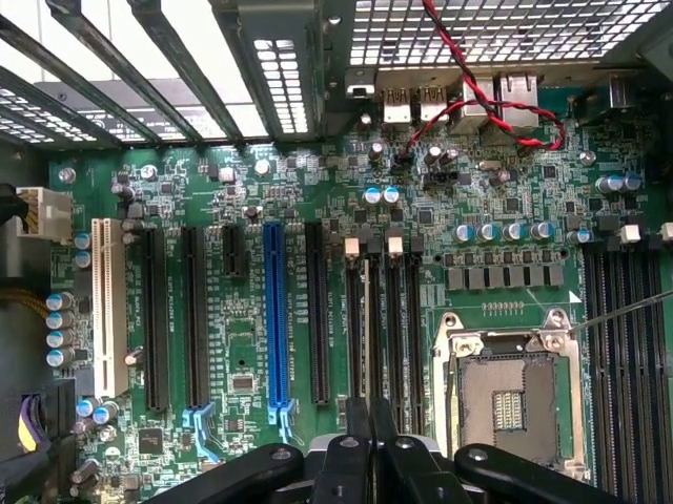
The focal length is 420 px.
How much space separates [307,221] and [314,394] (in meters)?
0.087

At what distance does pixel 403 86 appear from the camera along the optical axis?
19.6 centimetres

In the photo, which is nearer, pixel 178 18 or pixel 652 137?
pixel 178 18

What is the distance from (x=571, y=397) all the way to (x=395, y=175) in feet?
0.478

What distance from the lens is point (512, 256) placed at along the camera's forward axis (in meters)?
0.212

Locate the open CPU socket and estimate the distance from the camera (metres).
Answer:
[510,394], 0.210 metres

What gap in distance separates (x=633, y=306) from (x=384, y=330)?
10.8 cm

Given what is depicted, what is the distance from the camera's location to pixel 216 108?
0.170 meters

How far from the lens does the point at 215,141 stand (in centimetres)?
20.8

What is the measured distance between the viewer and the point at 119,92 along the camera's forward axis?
0.507 ft

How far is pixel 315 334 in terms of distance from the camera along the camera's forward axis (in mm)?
206

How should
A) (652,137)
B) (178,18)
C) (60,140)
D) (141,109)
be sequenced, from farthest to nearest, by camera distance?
(652,137) > (60,140) > (141,109) > (178,18)

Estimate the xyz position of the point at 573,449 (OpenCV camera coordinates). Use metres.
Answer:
(0.122, 0.099, 0.210)

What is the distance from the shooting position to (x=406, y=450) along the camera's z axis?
0.098 metres

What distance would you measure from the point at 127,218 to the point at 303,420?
5.32 inches

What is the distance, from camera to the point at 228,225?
20.7 centimetres

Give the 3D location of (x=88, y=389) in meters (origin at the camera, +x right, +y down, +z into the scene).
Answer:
(-0.124, 0.066, 0.205)

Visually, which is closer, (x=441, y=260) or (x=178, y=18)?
(x=178, y=18)
